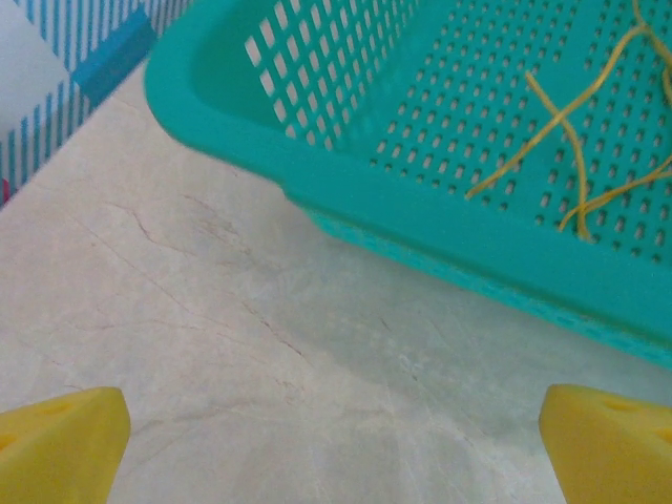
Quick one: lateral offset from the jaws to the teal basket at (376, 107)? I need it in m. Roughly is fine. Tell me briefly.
0.03 metres right to line up with the teal basket.
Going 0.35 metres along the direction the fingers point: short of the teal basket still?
No.
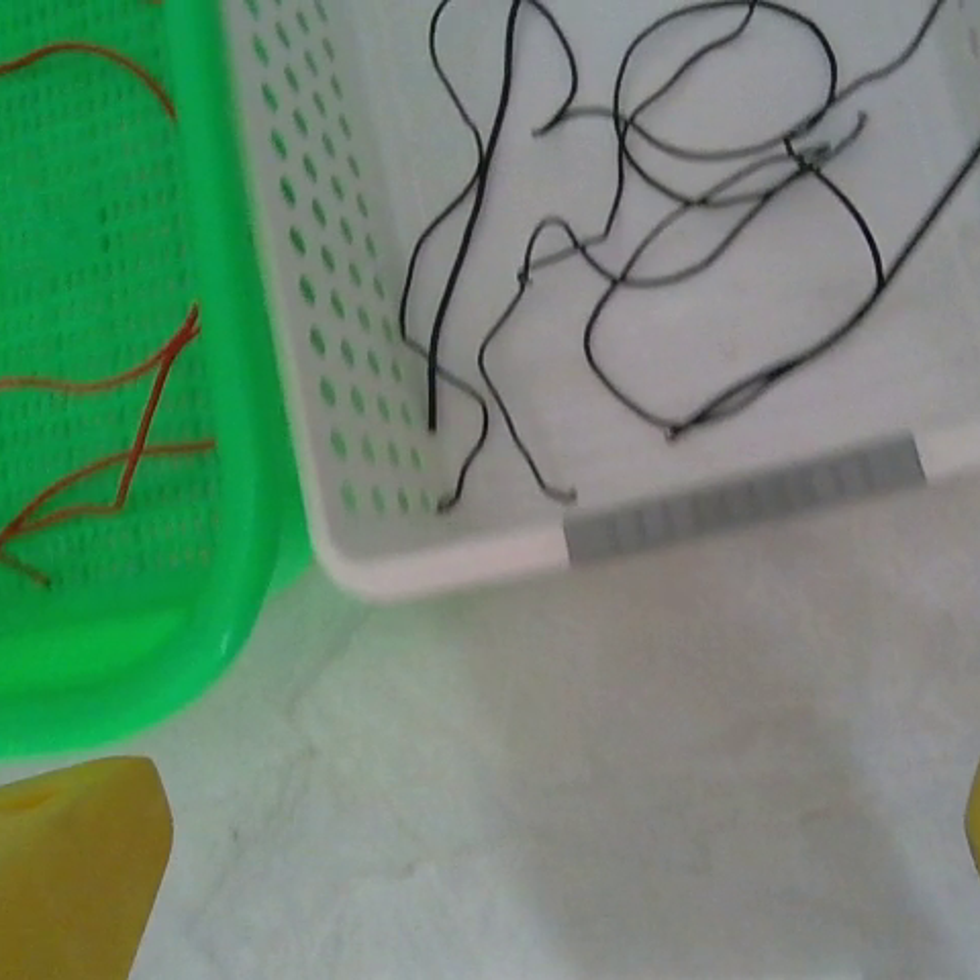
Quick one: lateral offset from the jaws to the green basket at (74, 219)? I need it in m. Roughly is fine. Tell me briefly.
0.20 metres left to line up with the green basket.
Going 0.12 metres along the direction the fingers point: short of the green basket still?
Yes.
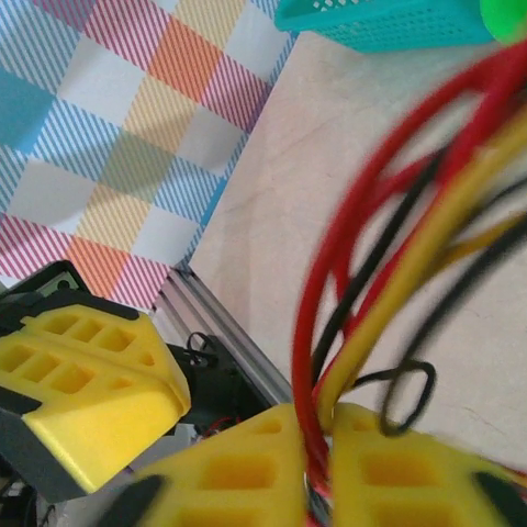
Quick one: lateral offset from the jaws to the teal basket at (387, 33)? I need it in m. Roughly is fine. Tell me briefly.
0.07 metres right to line up with the teal basket.
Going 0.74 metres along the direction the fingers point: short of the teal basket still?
No.
